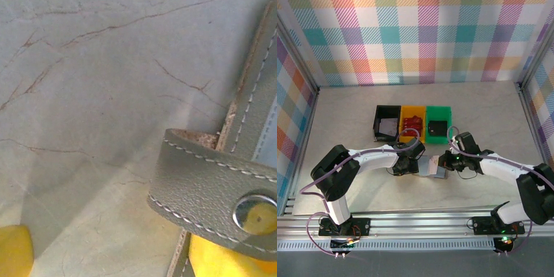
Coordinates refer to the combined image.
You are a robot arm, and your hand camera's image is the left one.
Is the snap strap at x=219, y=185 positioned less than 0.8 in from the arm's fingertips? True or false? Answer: False
